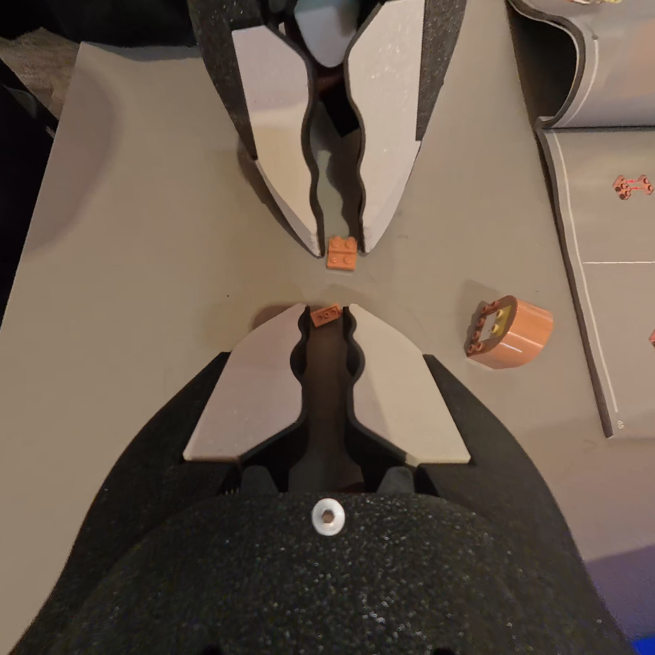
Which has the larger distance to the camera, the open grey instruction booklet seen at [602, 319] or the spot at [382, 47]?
The open grey instruction booklet seen at [602, 319].
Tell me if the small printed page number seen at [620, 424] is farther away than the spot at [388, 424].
Yes.
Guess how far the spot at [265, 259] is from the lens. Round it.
16 cm.
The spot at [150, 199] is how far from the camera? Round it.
17 cm.
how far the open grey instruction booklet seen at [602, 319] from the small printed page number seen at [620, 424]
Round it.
5 cm.
